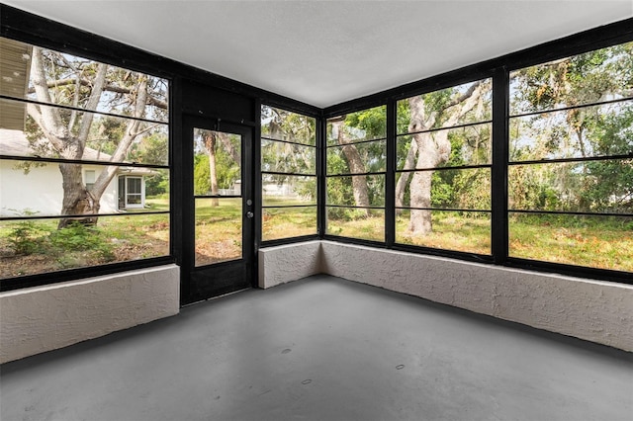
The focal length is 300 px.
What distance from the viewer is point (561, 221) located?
3484 millimetres

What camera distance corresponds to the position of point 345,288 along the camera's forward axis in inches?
176

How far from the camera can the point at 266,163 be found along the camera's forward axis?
15.4 feet

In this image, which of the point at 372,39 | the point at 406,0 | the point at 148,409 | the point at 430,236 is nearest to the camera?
the point at 148,409

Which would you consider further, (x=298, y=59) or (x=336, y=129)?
(x=336, y=129)

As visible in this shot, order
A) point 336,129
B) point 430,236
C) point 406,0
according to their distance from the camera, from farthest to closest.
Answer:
point 336,129
point 430,236
point 406,0

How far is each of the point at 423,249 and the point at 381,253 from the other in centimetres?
62

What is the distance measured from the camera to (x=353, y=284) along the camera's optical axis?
4668 millimetres

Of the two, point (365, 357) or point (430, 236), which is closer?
point (365, 357)

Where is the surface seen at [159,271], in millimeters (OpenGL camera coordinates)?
(-1761, -683, -3316)

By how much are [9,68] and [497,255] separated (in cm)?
522

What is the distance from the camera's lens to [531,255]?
3342mm

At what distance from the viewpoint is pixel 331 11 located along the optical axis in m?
2.51

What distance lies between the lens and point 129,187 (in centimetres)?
328

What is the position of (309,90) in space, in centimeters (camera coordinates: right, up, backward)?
(-11, 183, -449)

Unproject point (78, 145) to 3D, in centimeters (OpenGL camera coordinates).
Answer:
(-238, 65, -296)

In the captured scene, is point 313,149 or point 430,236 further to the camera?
point 313,149

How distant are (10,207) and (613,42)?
226 inches

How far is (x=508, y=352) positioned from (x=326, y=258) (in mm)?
3044

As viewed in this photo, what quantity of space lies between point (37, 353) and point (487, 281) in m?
4.53

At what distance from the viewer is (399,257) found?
4.24 meters

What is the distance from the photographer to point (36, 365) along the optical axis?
2.43 m

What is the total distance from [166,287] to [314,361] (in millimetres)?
1955
